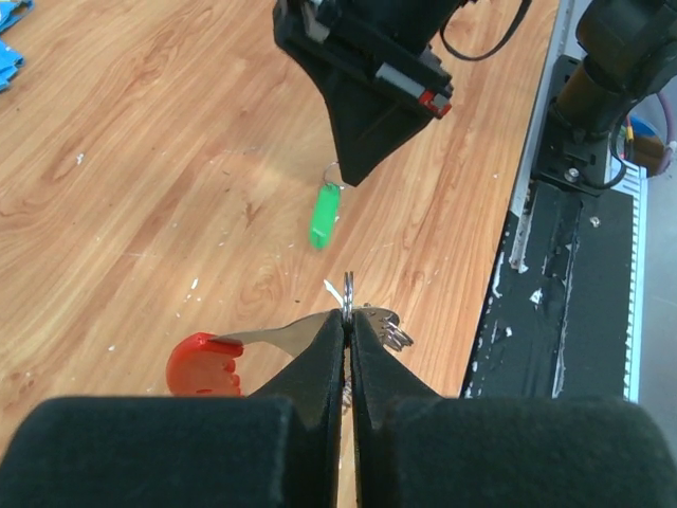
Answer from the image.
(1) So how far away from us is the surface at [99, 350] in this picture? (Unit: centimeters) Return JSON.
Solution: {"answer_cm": 31.1}
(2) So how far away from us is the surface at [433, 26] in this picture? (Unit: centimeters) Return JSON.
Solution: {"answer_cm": 22.9}
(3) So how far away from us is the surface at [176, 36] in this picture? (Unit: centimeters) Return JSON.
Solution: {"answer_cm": 46.8}
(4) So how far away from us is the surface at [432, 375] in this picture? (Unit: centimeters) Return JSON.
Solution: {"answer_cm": 33.2}
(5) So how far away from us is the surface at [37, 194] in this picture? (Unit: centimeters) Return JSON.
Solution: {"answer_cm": 36.2}
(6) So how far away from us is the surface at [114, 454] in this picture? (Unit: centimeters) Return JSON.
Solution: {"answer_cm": 3.2}
